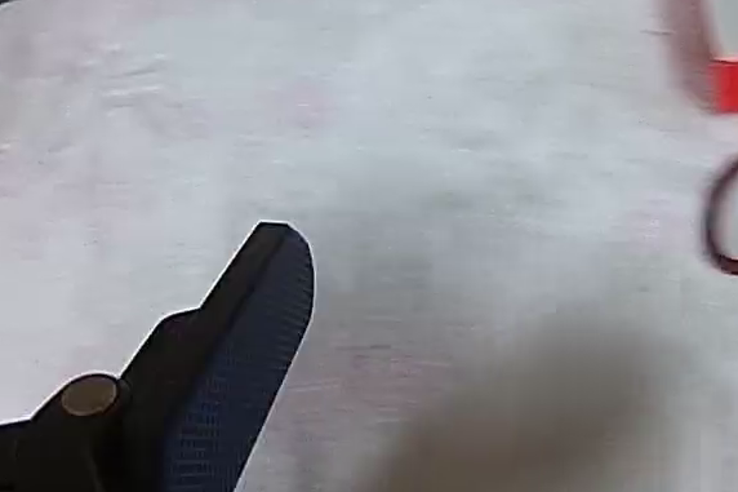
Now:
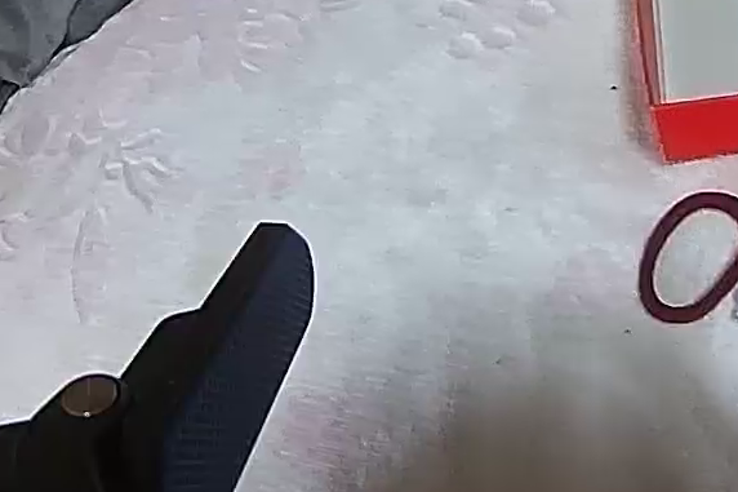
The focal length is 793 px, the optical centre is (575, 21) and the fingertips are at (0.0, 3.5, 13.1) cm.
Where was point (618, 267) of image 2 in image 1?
[677, 218]
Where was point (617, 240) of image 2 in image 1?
[674, 190]
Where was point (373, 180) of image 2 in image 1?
[413, 119]
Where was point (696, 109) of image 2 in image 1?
out of view
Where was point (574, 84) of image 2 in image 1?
[616, 26]
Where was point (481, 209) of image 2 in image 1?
[532, 154]
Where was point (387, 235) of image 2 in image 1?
[434, 179]
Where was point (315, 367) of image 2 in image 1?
[370, 317]
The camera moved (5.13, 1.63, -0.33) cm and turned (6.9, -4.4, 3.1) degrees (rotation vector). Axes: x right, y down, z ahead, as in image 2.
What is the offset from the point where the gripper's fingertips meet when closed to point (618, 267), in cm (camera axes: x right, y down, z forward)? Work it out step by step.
Match in image 1: (677, 218)
Lens distortion: small
With the camera's turn undone = (677, 218) rotated by (-6.9, 4.4, -3.1) degrees = (759, 319)
Disparity in x = 759 - 618 = 141 px
Pixels from centre = 759 - 575 = 184 px
Depth = (focal length * move right - pixels from centre * move ahead) / disparity = (793 * 5.13 - 184 * (-0.33)) / 141 = (4068.09 - (-60.72)) / 141 = 4128.81 / 141 = 29.3 cm
Right of the camera: about 1.7 cm
Down from the camera: about 9.4 cm
From the fingertips = (right, down, depth) - fingertips = (1.7, 9.4, 29.3) - (0.0, 3.5, 13.1) = (1.7, 5.9, 16.2) cm
Is that point where the fingertips would close? no
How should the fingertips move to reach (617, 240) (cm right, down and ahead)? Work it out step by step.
Match in image 1: (674, 190)
Lens distortion: small
With the camera's turn undone = (674, 190) rotated by (-6.9, 4.4, -3.1) degrees = (753, 288)
Disparity in x = 753 - 617 = 136 px
Pixels from centre = 753 - 575 = 178 px
Depth = (focal length * move right - pixels from centre * move ahead) / disparity = (793 * 5.13 - 178 * (-0.33)) / 136 = (4068.09 - (-58.74)) / 136 = 4126.83 / 136 = 30.3 cm
Right of the camera: about 1.7 cm
Down from the camera: about 8.6 cm
From the fingertips = (right, down, depth) - fingertips = (1.7, 8.6, 30.3) - (0.0, 3.5, 13.1) = (1.7, 5.1, 17.2) cm
Is that point where the fingertips would close? no
